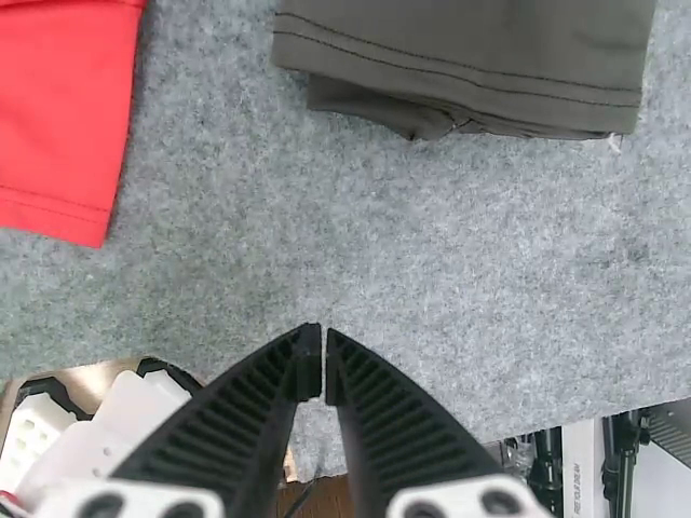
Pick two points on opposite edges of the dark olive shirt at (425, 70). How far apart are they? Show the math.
Physical span ≈ 14.2 cm
Edges: (297, 70), (642, 70)
Apparent span = 642 - 297 = 345 px
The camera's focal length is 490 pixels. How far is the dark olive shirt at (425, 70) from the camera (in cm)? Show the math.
Depth = focal length × physical span / apparent span = 490 × 14.2 / 345 = 20.2 cm
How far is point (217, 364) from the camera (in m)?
0.247
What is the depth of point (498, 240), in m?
0.256
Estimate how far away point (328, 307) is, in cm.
24.9
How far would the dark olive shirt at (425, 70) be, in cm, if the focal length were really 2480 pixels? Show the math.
Depth = focal length × physical span / apparent span = 2480 × 14.2 / 345 = 102.1 cm
